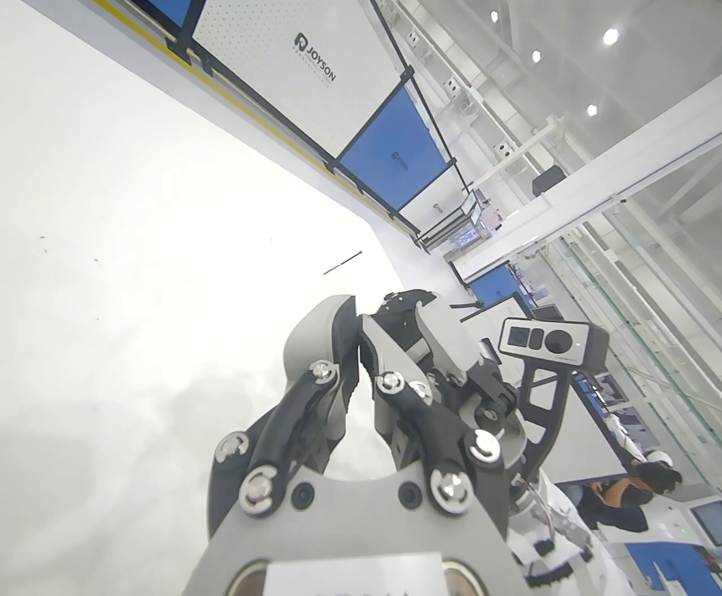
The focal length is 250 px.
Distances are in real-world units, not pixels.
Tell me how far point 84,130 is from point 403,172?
8.009 ft

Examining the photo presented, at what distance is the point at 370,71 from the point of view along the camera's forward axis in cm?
159.3

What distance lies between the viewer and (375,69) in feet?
5.221

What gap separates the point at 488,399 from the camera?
14.5 cm

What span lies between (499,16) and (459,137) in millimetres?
1502

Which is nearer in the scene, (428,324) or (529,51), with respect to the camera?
(428,324)

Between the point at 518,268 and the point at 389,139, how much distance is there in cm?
249.7

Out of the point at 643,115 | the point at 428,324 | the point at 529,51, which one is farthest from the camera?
the point at 529,51

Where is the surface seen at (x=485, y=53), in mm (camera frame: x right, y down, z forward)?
(2116, -4078, 4050)

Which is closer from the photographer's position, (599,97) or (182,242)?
(182,242)

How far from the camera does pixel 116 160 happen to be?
0.229 meters

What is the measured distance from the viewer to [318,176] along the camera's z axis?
1941 millimetres

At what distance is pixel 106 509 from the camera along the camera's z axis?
13.6 cm

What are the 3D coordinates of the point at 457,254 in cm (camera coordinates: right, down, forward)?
(139.0, -69.8, 338.1)

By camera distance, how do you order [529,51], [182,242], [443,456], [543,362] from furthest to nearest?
[529,51], [182,242], [543,362], [443,456]

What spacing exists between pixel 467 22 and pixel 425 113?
3574 mm

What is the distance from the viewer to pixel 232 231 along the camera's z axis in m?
0.303

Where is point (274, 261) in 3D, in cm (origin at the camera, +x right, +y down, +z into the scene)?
(-10.7, -6.0, 33.8)

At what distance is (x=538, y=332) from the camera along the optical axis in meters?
0.199

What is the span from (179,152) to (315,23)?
67.61 inches

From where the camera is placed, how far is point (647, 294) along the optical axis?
3144 mm

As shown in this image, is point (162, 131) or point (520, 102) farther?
point (520, 102)

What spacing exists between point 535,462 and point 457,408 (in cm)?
8.5
